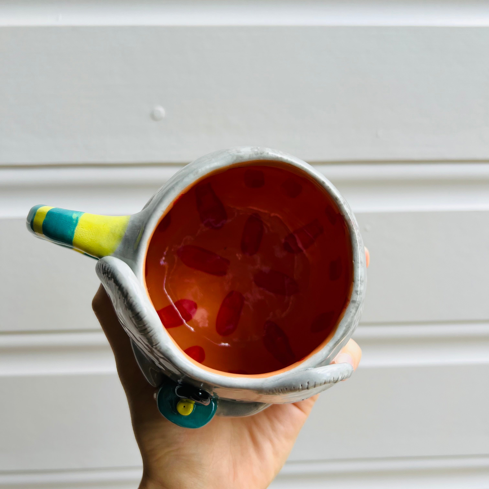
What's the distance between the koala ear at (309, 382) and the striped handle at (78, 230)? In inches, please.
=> about 3.8 in
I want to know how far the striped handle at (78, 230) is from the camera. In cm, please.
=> about 23.2 cm
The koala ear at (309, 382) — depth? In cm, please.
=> about 21.5 cm
